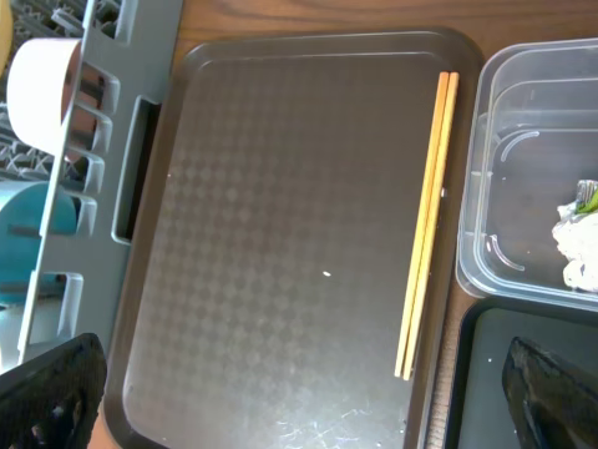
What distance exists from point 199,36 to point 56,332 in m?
0.323

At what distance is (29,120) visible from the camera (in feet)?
1.136

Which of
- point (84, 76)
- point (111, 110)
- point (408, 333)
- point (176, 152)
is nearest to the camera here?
point (408, 333)

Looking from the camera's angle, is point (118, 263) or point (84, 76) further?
point (118, 263)

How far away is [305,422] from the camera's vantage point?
1.057ft

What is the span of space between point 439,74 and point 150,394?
1.263 feet

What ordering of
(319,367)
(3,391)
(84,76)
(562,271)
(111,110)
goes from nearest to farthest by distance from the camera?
1. (3,391)
2. (562,271)
3. (319,367)
4. (84,76)
5. (111,110)

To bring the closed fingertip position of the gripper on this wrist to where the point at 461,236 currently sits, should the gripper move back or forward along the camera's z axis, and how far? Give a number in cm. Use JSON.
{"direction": "forward", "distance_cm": 19.6}

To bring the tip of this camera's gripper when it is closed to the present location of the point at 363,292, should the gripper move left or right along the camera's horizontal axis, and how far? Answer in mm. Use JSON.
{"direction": "right", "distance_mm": 51}

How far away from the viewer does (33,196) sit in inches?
13.57

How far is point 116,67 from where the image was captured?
14.96 inches

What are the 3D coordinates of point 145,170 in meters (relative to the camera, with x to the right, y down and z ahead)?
(-0.161, -0.057, 0.422)

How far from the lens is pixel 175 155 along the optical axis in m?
0.415

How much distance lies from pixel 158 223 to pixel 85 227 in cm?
6.8

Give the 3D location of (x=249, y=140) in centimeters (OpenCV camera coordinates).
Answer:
(-4.7, -8.0, 38.4)

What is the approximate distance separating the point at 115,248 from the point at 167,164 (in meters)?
0.099

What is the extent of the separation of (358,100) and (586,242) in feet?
0.656

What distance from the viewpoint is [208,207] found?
39.0cm

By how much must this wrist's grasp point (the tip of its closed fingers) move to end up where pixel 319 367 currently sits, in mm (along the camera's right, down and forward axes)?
(17, 80, 230)

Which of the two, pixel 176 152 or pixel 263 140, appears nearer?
pixel 263 140

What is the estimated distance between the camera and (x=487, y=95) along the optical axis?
11.45 inches

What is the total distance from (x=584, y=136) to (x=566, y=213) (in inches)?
2.35

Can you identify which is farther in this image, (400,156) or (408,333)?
(400,156)

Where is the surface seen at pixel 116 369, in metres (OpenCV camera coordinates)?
(-0.180, 0.143, 0.397)

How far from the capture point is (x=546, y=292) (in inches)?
10.39

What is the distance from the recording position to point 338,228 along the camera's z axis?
338 mm

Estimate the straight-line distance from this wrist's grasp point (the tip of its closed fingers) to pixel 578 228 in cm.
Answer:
23.4
